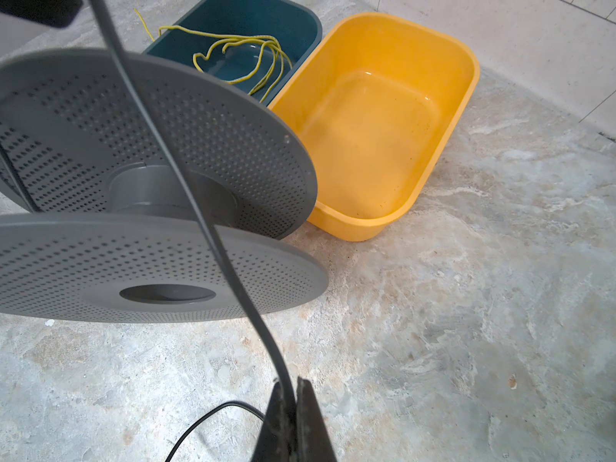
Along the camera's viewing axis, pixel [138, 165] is 5 inches out.
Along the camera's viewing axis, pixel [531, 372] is 9 inches out.
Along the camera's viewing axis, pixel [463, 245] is 11 inches out.
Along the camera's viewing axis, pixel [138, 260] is 4 inches out.
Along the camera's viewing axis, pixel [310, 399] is 3 inches out.
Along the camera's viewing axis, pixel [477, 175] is 12 inches out.
